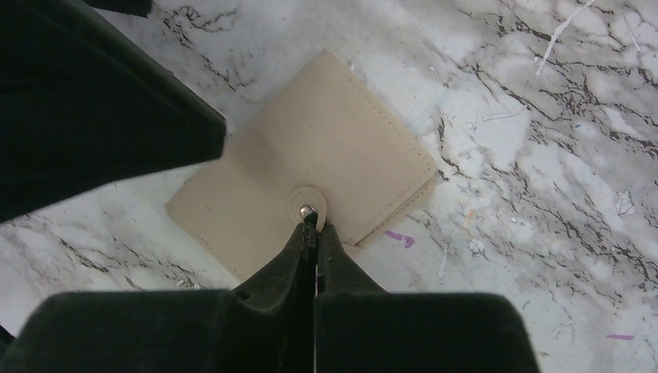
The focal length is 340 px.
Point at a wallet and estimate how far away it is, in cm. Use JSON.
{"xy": [323, 153], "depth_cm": 15.6}
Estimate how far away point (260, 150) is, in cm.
15.9
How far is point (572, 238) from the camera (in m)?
0.156
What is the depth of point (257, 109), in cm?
16.0
